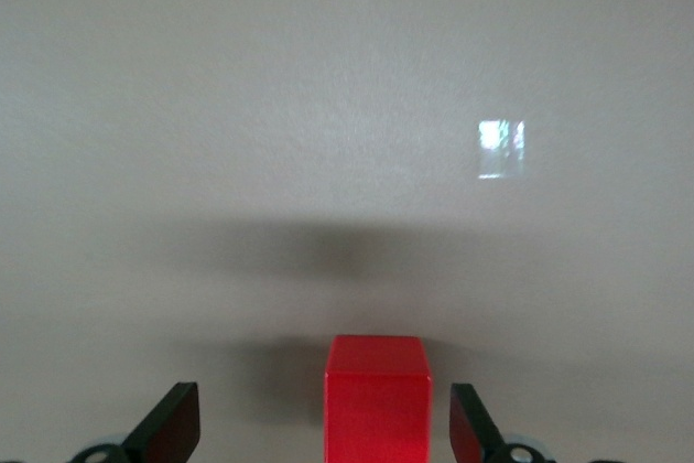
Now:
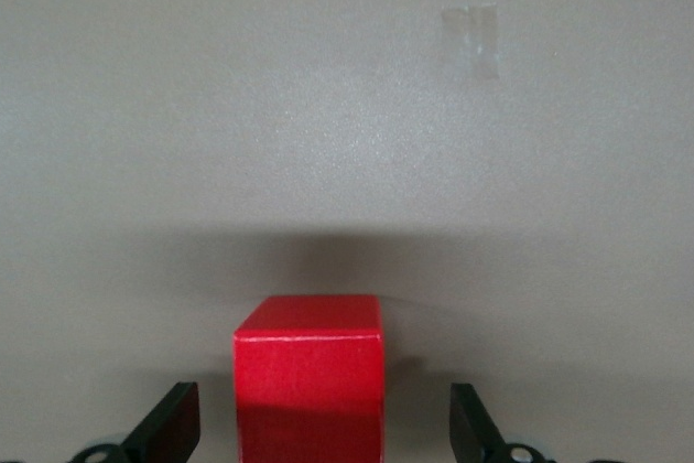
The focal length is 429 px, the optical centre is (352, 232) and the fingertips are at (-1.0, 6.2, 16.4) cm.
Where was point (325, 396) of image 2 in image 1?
[389, 418]
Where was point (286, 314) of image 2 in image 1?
[358, 355]
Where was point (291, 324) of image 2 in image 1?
[365, 362]
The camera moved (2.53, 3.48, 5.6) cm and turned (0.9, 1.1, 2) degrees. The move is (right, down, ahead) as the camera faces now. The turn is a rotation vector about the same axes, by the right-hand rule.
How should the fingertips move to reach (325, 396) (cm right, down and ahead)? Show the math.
Same point in image 1: (389, 418)
Lens distortion: small
With the camera's turn undone = (389, 418) rotated by (-0.9, -1.1, -2) degrees = (388, 424)
Disparity in x = 388 − 325 = 63 px
Pixels from centre = 388 − 352 = 36 px
Depth = (focal length × move right − pixels from centre × move ahead) / disparity = (429 × 2.53 − 36 × 5.6) / 63 = (1085.37 − 201.6) / 63 = 883.77 / 63 = 14.0 cm
Right of the camera = (x − centre x) × depth / focal length = (325 − 352) × 14.0 / 429 = -0.9 cm
Down from the camera = (y − centre y) × depth / focal length = (396 − 232) × 14.0 / 429 = 5.4 cm
From the fingertips = (right, down, depth) − fingertips = (-0.9, 5.4, 14.0) − (-1.0, 6.2, 16.4) = (0.1, -0.8, -2.4) cm
Between the fingers? yes
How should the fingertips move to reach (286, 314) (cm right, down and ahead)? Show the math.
Same point in image 1: (358, 355)
Lens distortion: small
With the camera's turn undone = (358, 355) rotated by (-0.9, -1.1, -2) degrees = (354, 362)
Disparity in x = 354 − 286 = 68 px
Pixels from centre = 354 − 352 = 2 px
Depth = (focal length × move right − pixels from centre × move ahead) / disparity = (429 × 2.53 − 2 × 5.6) / 68 = (1085.37 − 11.2) / 68 = 1074.17 / 68 = 15.8 cm
Right of the camera = (x − centre x) × depth / focal length = (286 − 352) × 15.8 / 429 = -2.4 cm
Down from the camera = (y − centre y) × depth / focal length = (314 − 232) × 15.8 / 429 = 3.0 cm
From the fingertips = (right, down, depth) − fingertips = (-2.4, 3.0, 15.8) − (-1.0, 6.2, 16.4) = (-1.4, -3.2, -0.6) cm
Between the fingers? no
